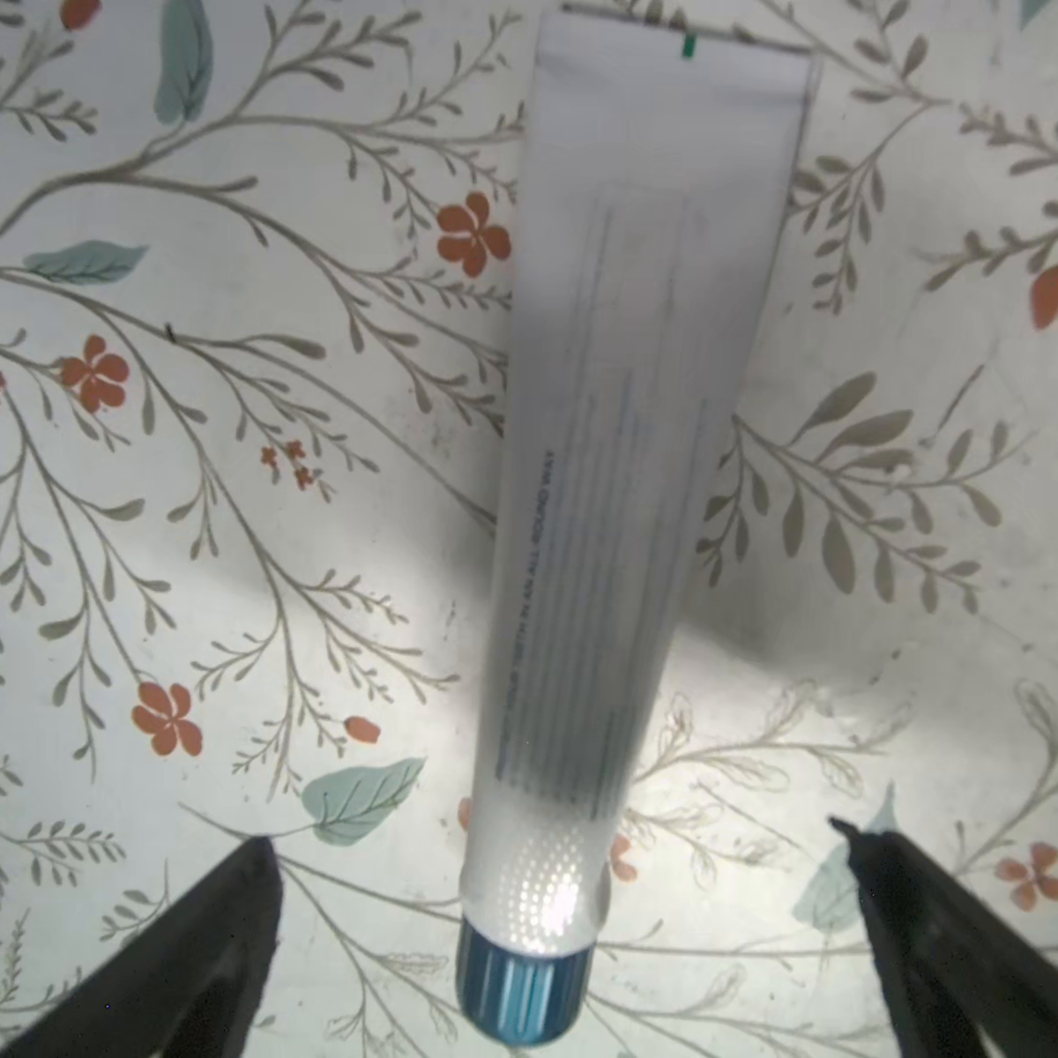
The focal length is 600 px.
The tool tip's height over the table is 0.04 m.
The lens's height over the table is 0.12 m.
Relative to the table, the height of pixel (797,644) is 0.00 m.
